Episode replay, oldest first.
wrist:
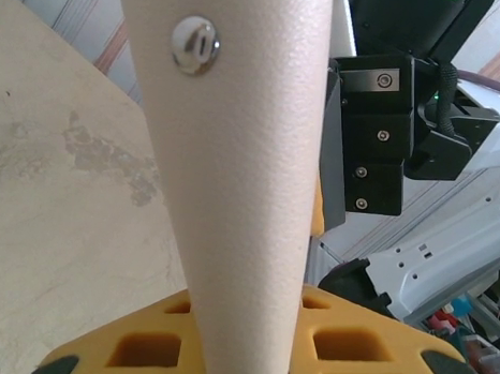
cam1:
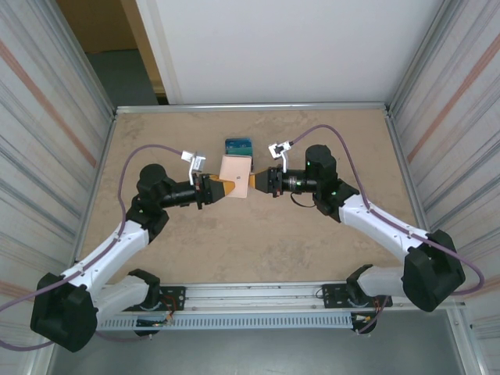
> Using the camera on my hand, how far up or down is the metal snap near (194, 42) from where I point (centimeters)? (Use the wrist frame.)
Estimate: 6.3 centimeters up.
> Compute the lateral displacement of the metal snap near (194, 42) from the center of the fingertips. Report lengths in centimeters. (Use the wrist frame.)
It comes to 0.6 centimeters left.
